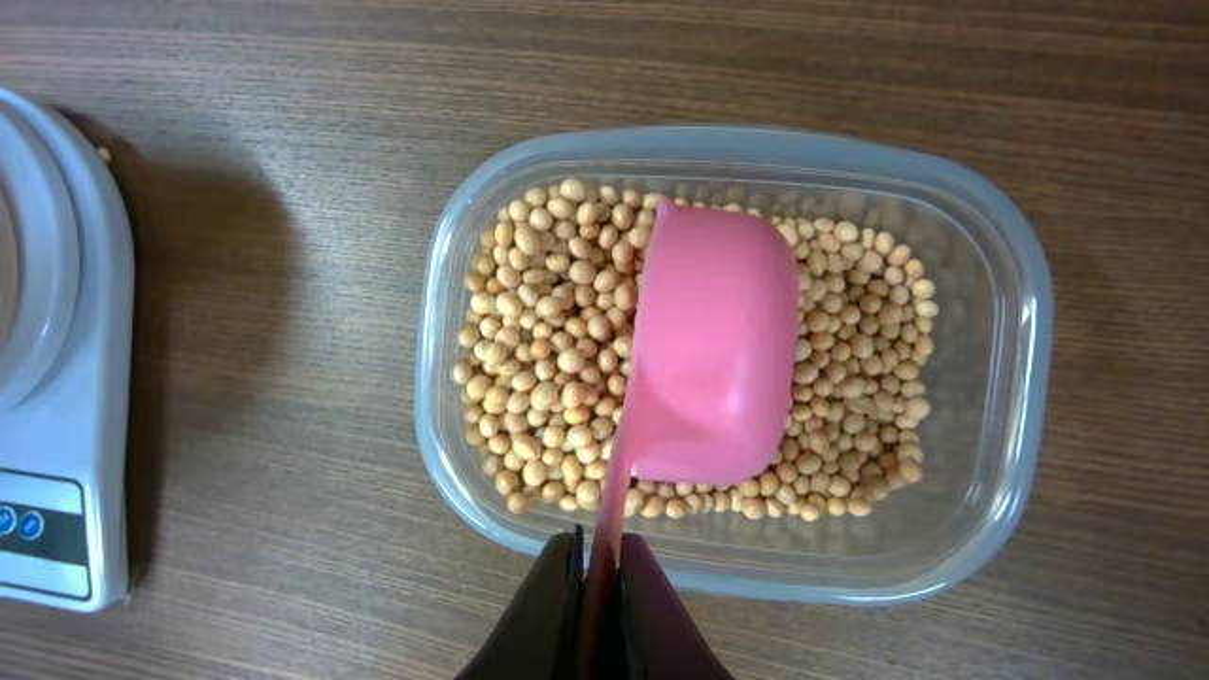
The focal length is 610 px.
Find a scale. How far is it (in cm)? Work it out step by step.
Location: (65, 225)
Endpoints: (67, 121), (67, 607)
Apparent size = 607 - 121 = 486 px
True size ≈ 20.6 cm
Distance from the camera = focal length * true size / apparent size = 610 * 20.6 / 486 = 25.9 cm
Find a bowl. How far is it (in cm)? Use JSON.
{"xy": [883, 558], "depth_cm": 16.0}
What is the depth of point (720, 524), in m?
0.180
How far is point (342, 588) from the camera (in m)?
0.257
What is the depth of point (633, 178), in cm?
16.9
